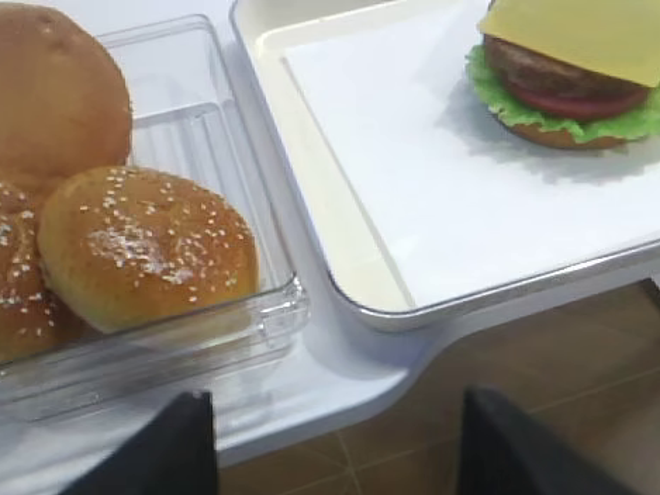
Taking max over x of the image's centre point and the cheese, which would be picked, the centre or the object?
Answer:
The object
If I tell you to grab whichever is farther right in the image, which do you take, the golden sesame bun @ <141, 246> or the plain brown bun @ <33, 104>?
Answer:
The golden sesame bun
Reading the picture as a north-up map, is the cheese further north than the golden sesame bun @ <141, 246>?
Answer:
Yes
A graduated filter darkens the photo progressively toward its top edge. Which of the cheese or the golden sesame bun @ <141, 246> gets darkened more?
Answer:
The cheese
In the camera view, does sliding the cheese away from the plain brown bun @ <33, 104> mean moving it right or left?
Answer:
Right
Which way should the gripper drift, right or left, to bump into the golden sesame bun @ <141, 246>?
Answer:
Left
